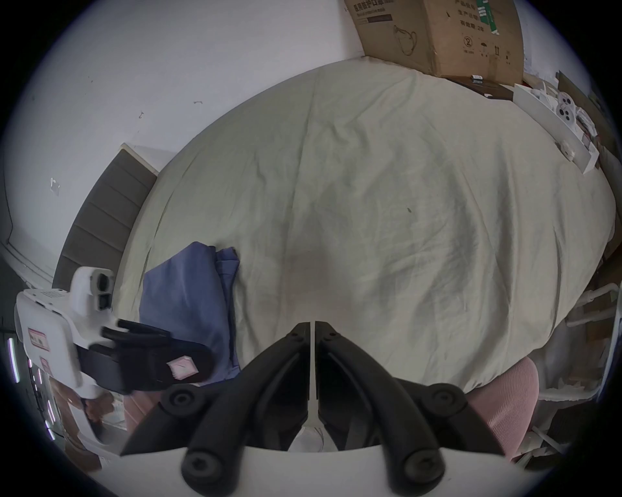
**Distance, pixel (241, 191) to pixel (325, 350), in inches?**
11.6 inches

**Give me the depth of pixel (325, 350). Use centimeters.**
7.8 centimeters

